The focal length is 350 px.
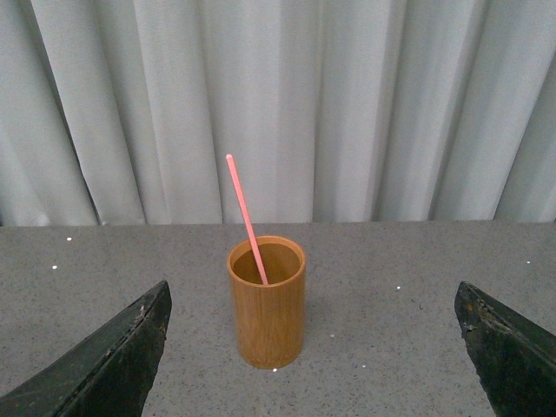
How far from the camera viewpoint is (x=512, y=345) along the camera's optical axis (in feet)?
0.253

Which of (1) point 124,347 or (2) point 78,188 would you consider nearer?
(1) point 124,347

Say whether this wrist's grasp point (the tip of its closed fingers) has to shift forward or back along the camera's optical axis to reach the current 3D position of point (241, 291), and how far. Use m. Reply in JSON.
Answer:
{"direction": "forward", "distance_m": 0.233}

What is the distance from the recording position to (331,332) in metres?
0.429

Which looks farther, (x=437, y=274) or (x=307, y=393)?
(x=437, y=274)

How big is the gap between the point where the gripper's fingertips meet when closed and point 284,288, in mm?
232

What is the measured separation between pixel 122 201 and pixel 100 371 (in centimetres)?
59.5

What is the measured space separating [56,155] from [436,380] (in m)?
0.632

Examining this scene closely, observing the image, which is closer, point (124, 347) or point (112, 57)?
point (124, 347)

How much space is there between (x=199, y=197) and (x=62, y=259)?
9.46 inches

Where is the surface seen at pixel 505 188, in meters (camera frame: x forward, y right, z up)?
(0.650, 0.429, 0.047)

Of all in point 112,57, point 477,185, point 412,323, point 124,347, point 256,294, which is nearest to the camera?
point 124,347

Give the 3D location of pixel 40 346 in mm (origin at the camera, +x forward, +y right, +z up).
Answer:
(415, -288, -162)

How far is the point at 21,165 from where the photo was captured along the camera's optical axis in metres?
0.574

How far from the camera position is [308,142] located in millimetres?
580

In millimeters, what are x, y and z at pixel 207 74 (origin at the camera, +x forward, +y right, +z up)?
(533, -111, 214)

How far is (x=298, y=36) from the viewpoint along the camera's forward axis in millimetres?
484

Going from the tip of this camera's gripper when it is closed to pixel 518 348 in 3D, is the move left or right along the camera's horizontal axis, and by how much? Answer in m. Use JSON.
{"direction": "right", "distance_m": 0.045}

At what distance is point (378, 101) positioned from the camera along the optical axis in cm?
54.2

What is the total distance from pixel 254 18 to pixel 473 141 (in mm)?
416

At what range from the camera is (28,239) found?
60.1 cm

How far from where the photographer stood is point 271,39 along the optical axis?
1.575 feet

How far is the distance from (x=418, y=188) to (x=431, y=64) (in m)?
0.211

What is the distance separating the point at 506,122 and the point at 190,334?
1.888 ft

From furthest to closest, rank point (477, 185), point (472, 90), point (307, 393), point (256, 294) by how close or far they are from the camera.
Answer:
point (477, 185) > point (472, 90) > point (307, 393) > point (256, 294)

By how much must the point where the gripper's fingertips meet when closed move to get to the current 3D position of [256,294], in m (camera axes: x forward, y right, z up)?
(0.225, -0.029, -0.054)

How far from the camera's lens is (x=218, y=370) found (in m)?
0.385
